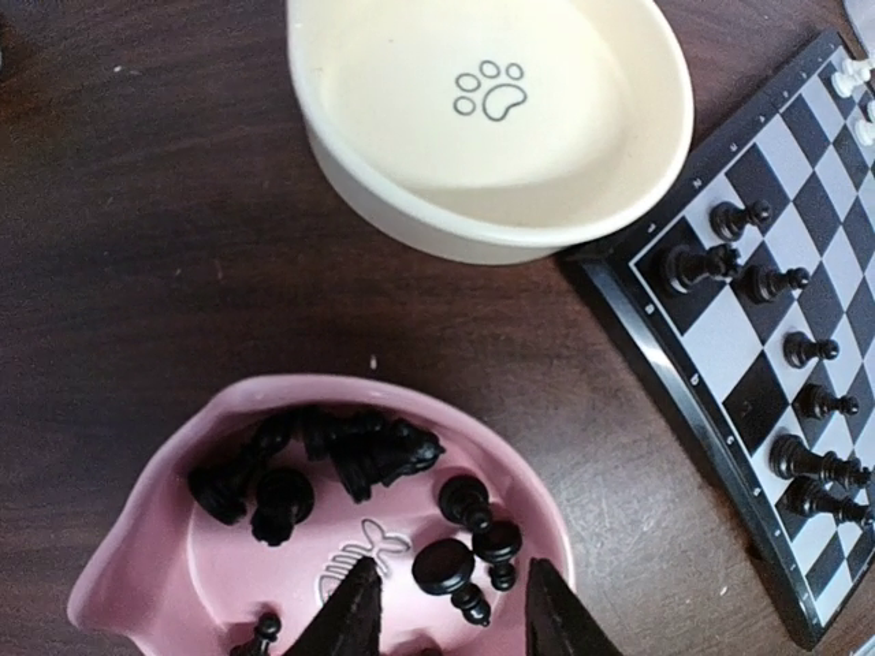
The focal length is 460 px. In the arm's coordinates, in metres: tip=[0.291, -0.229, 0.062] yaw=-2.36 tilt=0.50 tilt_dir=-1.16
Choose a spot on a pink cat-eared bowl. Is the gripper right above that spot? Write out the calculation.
Pink cat-eared bowl: pixel (151, 472)
Spot straight below the gripper: (427, 517)
Offset right in the image ≈ -0.073 m
Offset up in the image ≈ 0.022 m
Image right, in the arm's axes = (cos(yaw), sin(yaw)) = (cos(-2.36), sin(-2.36)) = (-0.710, -0.704)
Image up, in the arm's axes = (-sin(yaw), cos(yaw)) = (0.704, -0.710)
Move = offset right * image right + offset up * image up = -0.073 * (-0.710, -0.704) + 0.022 * (0.704, -0.710) = (0.067, 0.036) m
Target = tip + move = (0.291, -0.229) + (0.067, 0.036) = (0.358, -0.193) m
Distance to move = sqrt(0.067^2 + 0.036^2) = 0.076 m
Lined up (within 0.02 m)? 0.076 >= 0.02, so no
